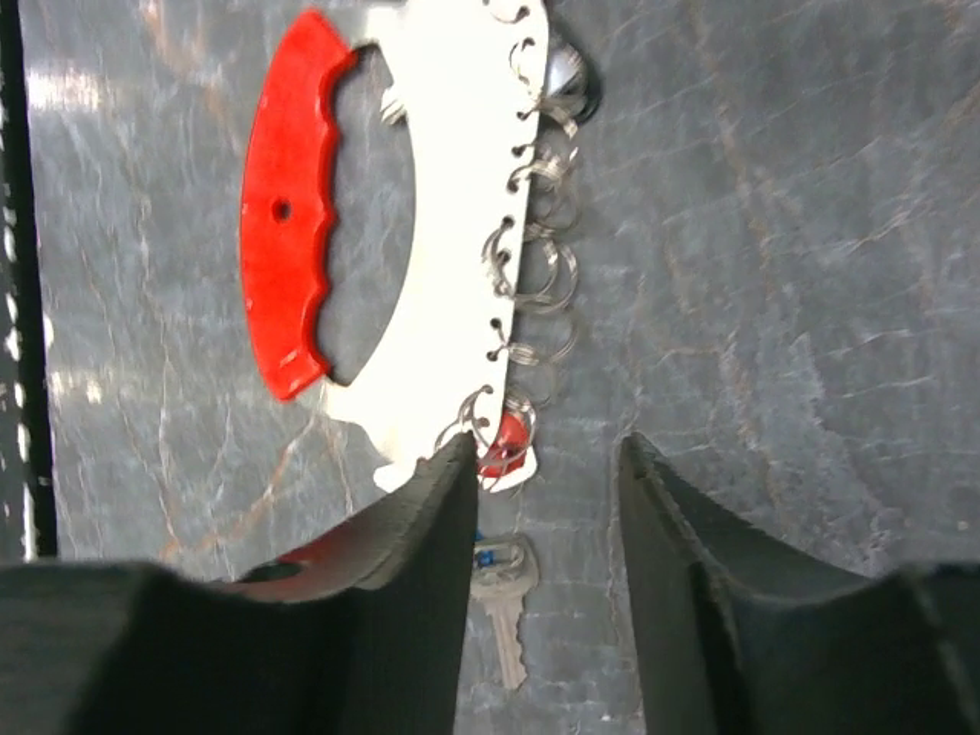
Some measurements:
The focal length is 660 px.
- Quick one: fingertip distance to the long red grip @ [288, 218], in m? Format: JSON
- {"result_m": 0.114}
